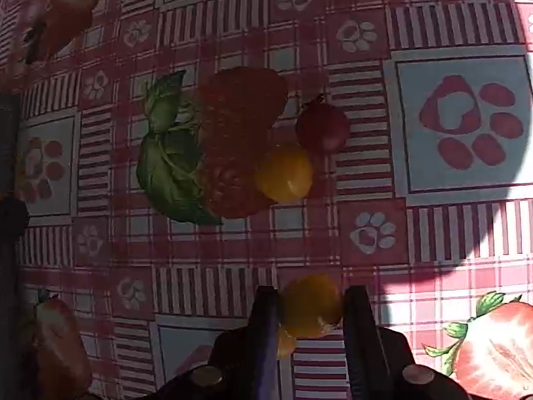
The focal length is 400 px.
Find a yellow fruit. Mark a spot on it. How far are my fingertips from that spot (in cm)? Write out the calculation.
Where the fingertips would meet: at (312, 308), depth ≈ 12.9 cm
Yellow fruit: at (284, 172), depth ≈ 16.4 cm
Forward = object depth - fingertip depth = 16.4 - 12.9 = 3.5 cm
Right of the fingertips ≈ -1.1 cm
Down from the fingertips ≈ -4.7 cm
Total distance = √(forward² + right² + down²) = √(3.5² + (-1.1)² + (-4.7)²) = 6.0 cm
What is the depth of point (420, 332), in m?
0.165
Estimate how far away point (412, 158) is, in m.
0.173
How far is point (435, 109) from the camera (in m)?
0.172
